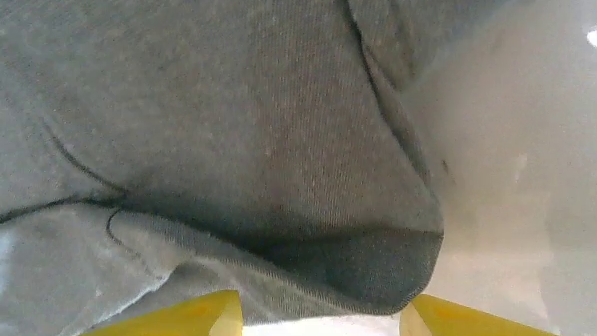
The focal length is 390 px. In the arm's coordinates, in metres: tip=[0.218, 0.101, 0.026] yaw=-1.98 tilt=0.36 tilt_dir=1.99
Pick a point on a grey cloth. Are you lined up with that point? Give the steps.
Grey cloth: at (205, 72)
Spot straight below the gripper: (323, 304)
Error right in the image: about -0.029 m
Error up in the image: about 0.050 m
Image right, in the arm's axes = (cos(yaw), sin(yaw)) = (cos(-1.98), sin(-1.98)) = (-0.398, -0.917)
Image up, in the arm's axes = (-sin(yaw), cos(yaw)) = (0.917, -0.398)
Move = error right * image right + error up * image up = -0.029 * (-0.398, -0.917) + 0.050 * (0.917, -0.398) = (0.057, 0.007) m
Goal = tip + move = (0.218, 0.101) + (0.057, 0.007) = (0.275, 0.108) m
Length of the move = sqrt(0.057^2 + 0.007^2) = 0.057 m
Lined up (within 0.02 m)? 0.057 >= 0.02, so no
